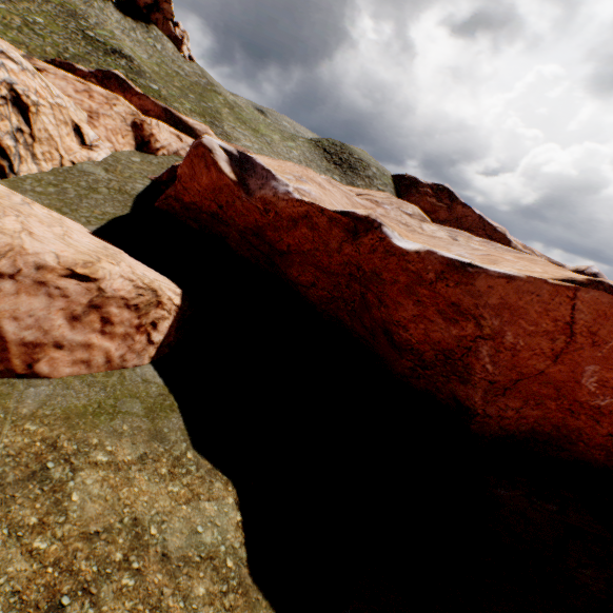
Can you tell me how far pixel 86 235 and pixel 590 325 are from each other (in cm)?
2063

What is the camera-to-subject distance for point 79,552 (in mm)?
7813

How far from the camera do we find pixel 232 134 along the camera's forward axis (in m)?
41.6

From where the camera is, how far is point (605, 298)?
1283 cm

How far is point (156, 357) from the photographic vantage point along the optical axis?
12707 mm

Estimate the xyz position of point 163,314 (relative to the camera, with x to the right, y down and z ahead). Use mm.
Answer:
(-5596, 281, 13049)

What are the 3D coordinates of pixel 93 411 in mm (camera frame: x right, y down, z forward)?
(-6560, 3195, 10289)

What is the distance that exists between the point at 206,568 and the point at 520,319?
13125mm

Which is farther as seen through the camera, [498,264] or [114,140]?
[114,140]

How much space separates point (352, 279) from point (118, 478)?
40.2ft

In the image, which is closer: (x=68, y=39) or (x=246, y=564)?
(x=246, y=564)

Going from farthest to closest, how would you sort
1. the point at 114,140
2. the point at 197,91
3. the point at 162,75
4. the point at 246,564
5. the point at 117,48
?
the point at 197,91
the point at 162,75
the point at 117,48
the point at 114,140
the point at 246,564

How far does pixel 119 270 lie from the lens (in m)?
12.5

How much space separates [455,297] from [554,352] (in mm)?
4433

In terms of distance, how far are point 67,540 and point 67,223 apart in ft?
41.6

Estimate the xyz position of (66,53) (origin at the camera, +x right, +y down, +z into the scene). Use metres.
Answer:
(-26.87, -28.45, 35.99)

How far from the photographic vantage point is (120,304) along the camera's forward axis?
1212 cm

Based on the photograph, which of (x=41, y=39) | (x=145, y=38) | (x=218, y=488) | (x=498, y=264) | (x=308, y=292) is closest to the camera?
(x=218, y=488)

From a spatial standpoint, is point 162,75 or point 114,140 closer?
point 114,140

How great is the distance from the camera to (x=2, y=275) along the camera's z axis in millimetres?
10115

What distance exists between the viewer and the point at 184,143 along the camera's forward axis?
30.5 metres

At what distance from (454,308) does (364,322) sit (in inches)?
202

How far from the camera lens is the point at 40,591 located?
7103mm
